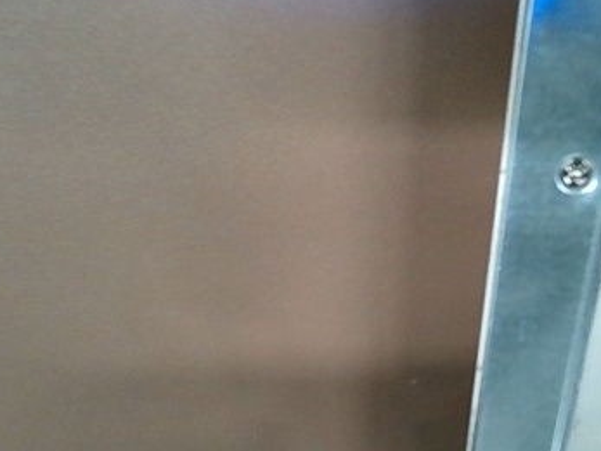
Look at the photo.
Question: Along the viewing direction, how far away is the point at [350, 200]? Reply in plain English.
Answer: 0.158 m, roughly.

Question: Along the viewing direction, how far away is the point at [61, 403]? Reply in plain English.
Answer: 0.192 m, roughly.

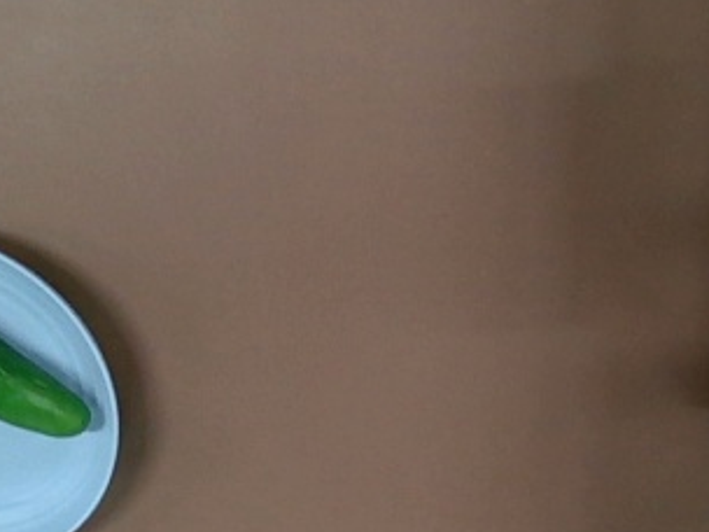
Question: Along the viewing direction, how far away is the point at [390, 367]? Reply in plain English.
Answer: 0.571 m, roughly.

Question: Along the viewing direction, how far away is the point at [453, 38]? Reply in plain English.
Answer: 0.519 m, roughly.

